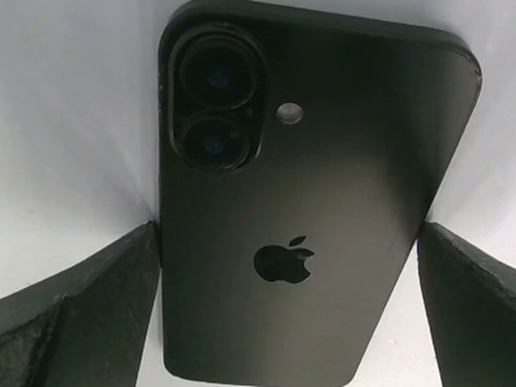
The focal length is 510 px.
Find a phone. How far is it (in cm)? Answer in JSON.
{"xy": [310, 125], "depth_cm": 11.8}
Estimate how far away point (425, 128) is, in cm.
12.0
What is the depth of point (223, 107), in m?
0.11
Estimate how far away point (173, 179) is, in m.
0.13
